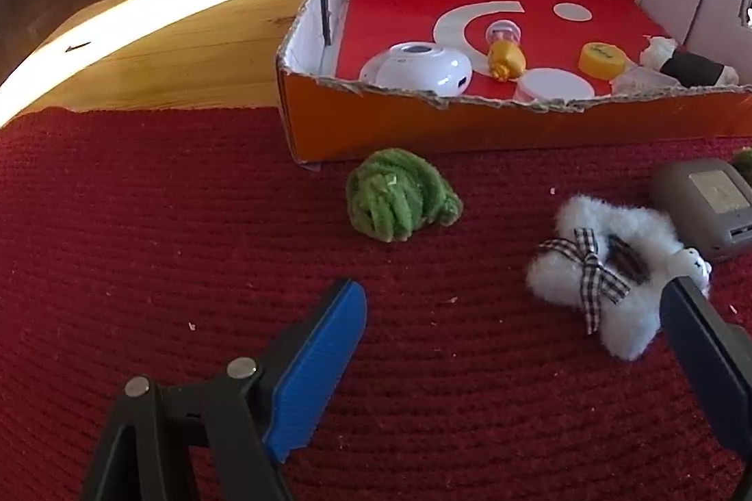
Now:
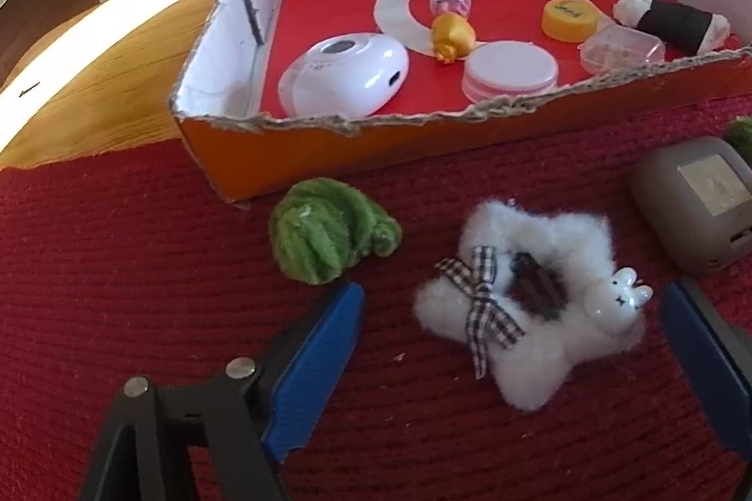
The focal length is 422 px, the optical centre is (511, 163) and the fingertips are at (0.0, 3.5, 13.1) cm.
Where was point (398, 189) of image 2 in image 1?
[455, 171]
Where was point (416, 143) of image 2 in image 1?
[481, 130]
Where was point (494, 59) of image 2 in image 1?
[543, 80]
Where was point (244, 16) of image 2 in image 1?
[320, 16]
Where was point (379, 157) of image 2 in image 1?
[447, 139]
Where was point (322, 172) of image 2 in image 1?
[397, 145]
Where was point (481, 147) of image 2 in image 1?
[527, 148]
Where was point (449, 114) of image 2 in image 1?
[519, 104]
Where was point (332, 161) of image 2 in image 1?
[404, 139]
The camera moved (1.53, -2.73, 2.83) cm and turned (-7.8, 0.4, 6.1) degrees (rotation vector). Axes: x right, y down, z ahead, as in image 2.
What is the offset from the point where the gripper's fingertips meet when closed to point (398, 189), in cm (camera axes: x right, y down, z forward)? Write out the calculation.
Same point in image 1: (455, 171)
Lens distortion: small
With the camera's turn undone = (455, 171) rotated by (7.8, -0.4, -6.1) degrees = (450, 120)
Disparity in y = 120 - 189 = -69 px
Pixels from centre = 120 - 163 = -43 px
Depth = (focal length * move down - pixels from centre * move ahead) / disparity = (422 * (-2.73) - (-43) * 2.83) / (-69) = (-1152.06 - (-121.69)) / (-69) = -1030.37 / (-69) = 14.9 cm
Right of the camera = (x - centre x) * depth / focal length = (398 - 511) * 14.9 / 422 = -4.0 cm
Down from the camera = (y - centre y) * depth / focal length = (189 - 163) * 14.9 / 422 = 0.9 cm
Offset = (right, down, depth) - fingertips = (-4.0, 0.9, 14.9) - (0.0, 3.5, 13.1) = (-4.0, -2.6, 1.8) cm
Would the fingertips close on that exact spot? no
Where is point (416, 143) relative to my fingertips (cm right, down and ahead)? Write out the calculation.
Same point in image 1: (481, 130)
Lens distortion: small
With the camera's turn undone = (481, 130) rotated by (7.8, -0.4, -6.1) degrees = (471, 75)
Disparity in y = 75 - 143 = -68 px
Pixels from centre = 75 - 163 = -88 px
Depth = (focal length * move down - pixels from centre * move ahead) / disparity = (422 * (-2.73) - (-88) * 2.83) / (-68) = (-1152.06 - (-249.04)) / (-68) = -903.02 / (-68) = 13.3 cm
Right of the camera = (x - centre x) * depth / focal length = (416 - 511) * 13.3 / 422 = -3.0 cm
Down from the camera = (y - centre y) * depth / focal length = (143 - 163) * 13.3 / 422 = -0.6 cm
Offset = (right, down, depth) - fingertips = (-3.0, -0.6, 13.3) - (0.0, 3.5, 13.1) = (-3.0, -4.1, 0.2) cm
Would the fingertips close on that exact spot? no
